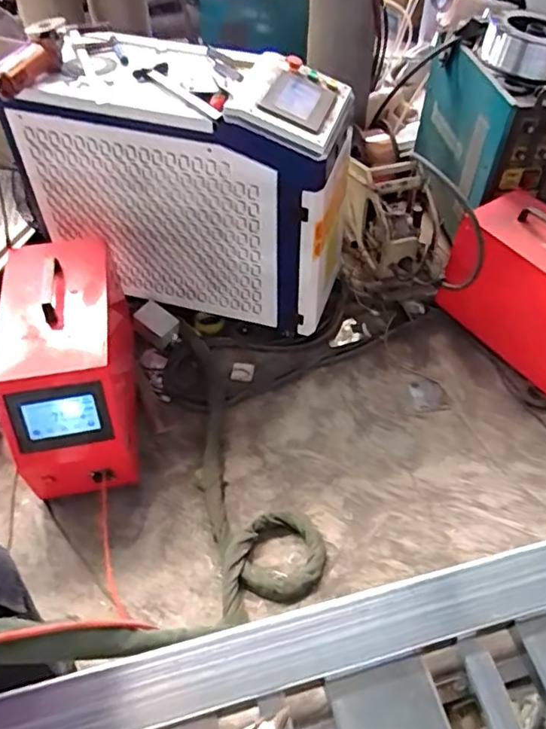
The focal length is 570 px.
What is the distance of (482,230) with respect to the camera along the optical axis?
5.201ft

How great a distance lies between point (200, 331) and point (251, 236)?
0.417 meters

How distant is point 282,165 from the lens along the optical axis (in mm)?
1333

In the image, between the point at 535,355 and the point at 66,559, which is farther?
the point at 535,355

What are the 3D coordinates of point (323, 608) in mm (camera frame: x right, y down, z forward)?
(40, 191, 441)

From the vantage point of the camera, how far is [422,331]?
1.857 m

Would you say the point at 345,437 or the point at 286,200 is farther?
the point at 345,437

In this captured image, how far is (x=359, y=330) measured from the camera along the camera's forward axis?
1.866 m

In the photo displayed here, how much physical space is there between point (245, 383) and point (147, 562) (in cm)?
57.8

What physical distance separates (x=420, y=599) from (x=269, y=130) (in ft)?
3.706

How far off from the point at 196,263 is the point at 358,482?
2.475ft

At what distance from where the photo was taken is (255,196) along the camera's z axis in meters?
1.412

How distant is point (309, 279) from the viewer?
5.194ft

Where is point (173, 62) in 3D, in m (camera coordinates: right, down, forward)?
(-0.247, -0.757, 1.462)

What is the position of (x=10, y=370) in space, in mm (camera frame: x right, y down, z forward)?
(-606, 14, 1358)

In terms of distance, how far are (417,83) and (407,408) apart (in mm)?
1486

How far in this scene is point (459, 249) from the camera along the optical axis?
69.26 inches

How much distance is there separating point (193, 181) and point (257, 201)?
0.541ft

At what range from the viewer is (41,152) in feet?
4.904

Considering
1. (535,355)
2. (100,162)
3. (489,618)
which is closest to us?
(489,618)

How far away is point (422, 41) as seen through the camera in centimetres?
253.6

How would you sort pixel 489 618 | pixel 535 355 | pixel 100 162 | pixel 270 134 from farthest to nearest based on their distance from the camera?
pixel 535 355
pixel 100 162
pixel 270 134
pixel 489 618

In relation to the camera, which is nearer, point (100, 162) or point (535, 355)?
point (100, 162)
